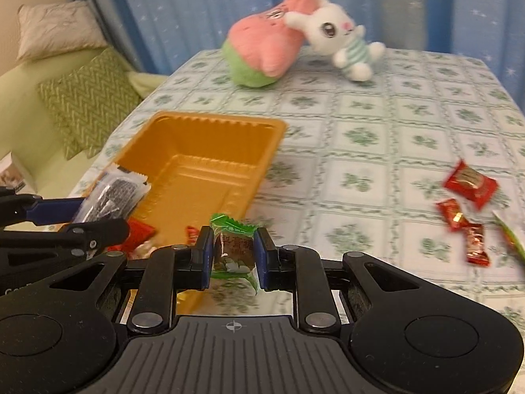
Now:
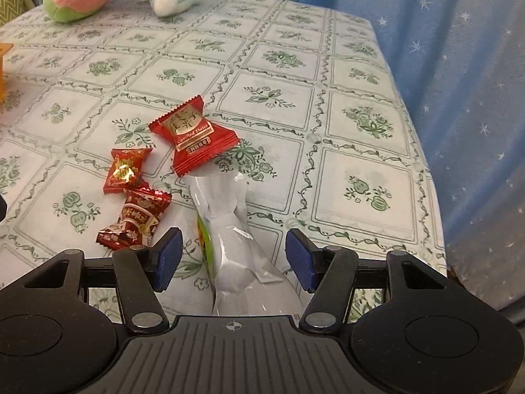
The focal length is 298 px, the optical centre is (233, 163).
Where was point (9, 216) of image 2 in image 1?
hidden
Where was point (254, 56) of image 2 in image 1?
[454, 117]
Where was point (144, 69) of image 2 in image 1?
[398, 137]
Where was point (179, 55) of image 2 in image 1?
[411, 122]
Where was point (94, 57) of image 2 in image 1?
[339, 127]
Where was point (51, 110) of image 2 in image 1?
[347, 179]
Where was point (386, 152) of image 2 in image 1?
out of view
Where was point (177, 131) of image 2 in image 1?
[474, 185]
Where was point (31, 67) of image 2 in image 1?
hidden
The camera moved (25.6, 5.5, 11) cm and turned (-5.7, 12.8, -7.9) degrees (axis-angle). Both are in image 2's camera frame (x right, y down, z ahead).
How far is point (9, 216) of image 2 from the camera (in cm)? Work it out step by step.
Same point in image 1: hidden, so can't triangulate
Estimated depth: about 18.4 cm
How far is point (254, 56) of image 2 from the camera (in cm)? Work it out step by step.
Same point in image 1: (454, 117)
Lens distortion: too large to triangulate
Estimated depth: about 34.7 cm
